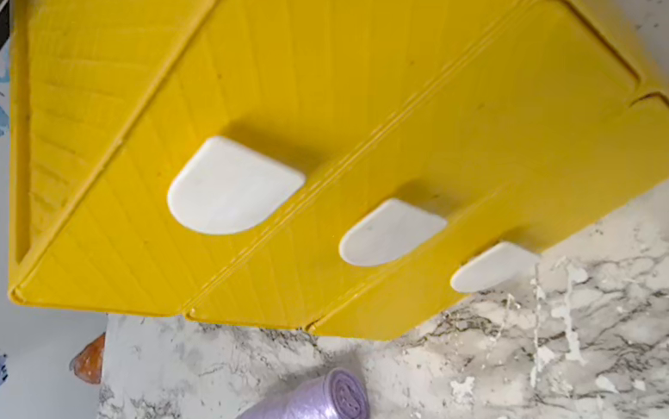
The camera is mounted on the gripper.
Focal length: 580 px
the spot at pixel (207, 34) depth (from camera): 0.14m
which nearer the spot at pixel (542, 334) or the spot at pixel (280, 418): the spot at pixel (542, 334)
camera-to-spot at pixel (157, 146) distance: 0.16m
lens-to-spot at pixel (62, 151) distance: 0.19m
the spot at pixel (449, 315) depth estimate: 0.33m
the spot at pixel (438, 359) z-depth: 0.33m
